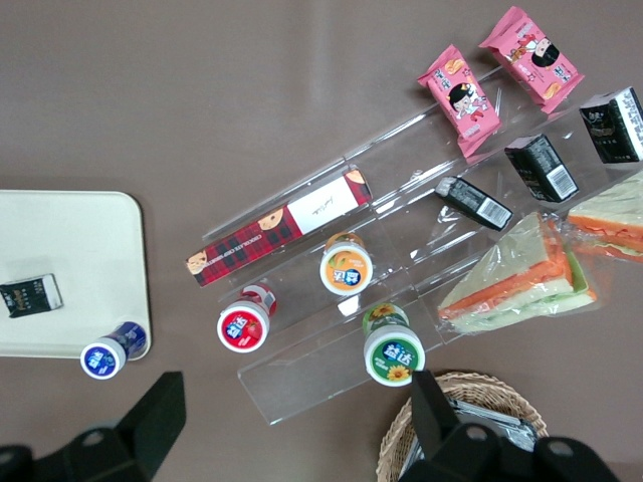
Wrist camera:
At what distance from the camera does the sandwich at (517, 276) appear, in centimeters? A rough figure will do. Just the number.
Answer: 34
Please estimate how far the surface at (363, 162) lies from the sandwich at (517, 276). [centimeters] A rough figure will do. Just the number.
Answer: 28
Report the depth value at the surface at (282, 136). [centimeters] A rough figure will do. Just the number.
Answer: 55
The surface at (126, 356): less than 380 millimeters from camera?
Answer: no
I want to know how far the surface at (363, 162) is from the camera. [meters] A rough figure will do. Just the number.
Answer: 0.55
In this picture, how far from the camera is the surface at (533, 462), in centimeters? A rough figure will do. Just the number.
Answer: 9
